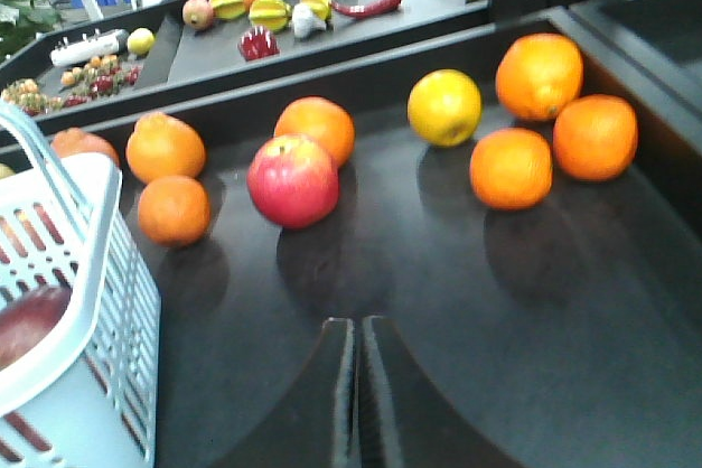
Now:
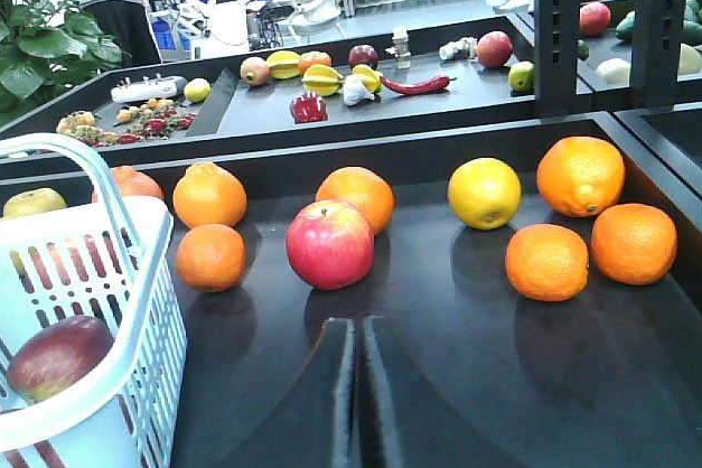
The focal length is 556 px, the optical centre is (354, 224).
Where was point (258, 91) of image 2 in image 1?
[204, 35]
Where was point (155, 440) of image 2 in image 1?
[135, 398]
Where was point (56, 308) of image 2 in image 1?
[19, 282]
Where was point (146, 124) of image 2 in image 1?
[91, 85]
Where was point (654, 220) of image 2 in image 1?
[614, 111]
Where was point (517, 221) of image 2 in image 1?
[480, 132]
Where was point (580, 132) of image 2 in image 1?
[535, 31]
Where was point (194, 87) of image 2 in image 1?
[136, 39]
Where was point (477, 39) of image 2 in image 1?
out of view
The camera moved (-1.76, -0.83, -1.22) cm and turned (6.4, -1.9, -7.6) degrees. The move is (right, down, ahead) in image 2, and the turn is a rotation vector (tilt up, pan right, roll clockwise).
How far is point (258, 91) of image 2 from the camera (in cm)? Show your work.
In image 1: (204, 35)
Lens distortion: small
Without the rotation = (204, 35) rotated by (-6.4, 1.9, 7.6) degrees = (249, 87)
Parallax in x = 249 − 258 = -9 px, too small to triangulate
Depth by eye ≈ 147.6 cm
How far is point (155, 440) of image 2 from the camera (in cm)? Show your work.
In image 1: (135, 398)
Lens distortion: small
Without the rotation = (135, 398) rotated by (-6.4, 1.9, 7.6) degrees = (122, 435)
Parallax in x = 122 − 155 = -33 px
Pixels from centre = 122 − 354 = -232 px
Depth = (focal length × move right − pixels from centre × move ahead) ÷ parallax = (556 × (-1.76) − (-232) × (-1.22)) ÷ (-33) = (-978.56 − 283.04) ÷ (-33) = -1261.6 ÷ (-33) = 38.2 cm
